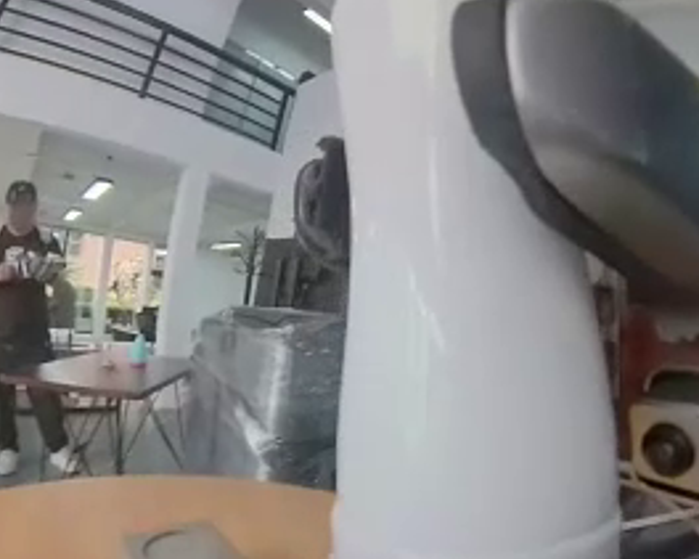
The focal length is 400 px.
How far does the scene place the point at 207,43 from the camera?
581.1cm

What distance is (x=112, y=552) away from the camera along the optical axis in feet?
2.14

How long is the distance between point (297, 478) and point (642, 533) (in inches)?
67.28

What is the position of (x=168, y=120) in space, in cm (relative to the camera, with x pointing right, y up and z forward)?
(-245.5, 214.5, 545.6)

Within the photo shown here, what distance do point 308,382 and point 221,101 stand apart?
18.512ft

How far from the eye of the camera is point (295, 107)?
21.245 ft

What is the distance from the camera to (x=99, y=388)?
1976 mm

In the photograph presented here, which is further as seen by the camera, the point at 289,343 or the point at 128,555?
the point at 289,343

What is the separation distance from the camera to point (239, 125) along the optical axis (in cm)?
636.2

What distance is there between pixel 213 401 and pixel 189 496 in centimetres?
111.3

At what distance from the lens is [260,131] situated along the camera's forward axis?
6.57 metres

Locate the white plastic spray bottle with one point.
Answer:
(459, 369)

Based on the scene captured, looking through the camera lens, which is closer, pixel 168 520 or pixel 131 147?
pixel 168 520

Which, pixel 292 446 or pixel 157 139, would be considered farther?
pixel 157 139

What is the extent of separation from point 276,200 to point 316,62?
4490mm

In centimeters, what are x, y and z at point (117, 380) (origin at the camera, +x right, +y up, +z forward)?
(-133.4, -50.6, 220.3)

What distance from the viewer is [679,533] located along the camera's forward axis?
1.18 meters

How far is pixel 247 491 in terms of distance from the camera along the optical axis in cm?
100.4
